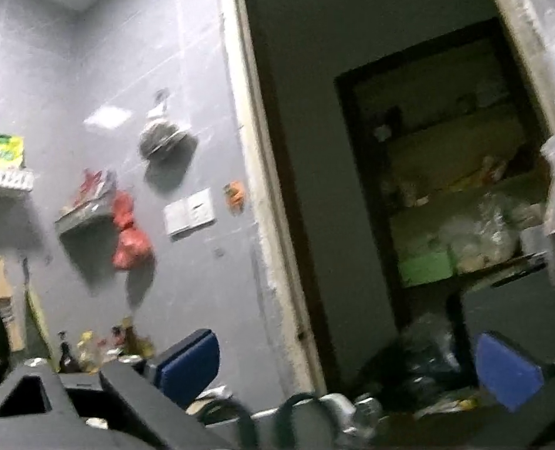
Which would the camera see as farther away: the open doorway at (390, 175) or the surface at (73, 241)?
the open doorway at (390, 175)
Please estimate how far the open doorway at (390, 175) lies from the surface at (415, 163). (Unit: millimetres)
144 mm
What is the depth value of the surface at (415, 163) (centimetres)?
211.5 cm
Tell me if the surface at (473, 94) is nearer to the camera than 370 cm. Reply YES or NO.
YES
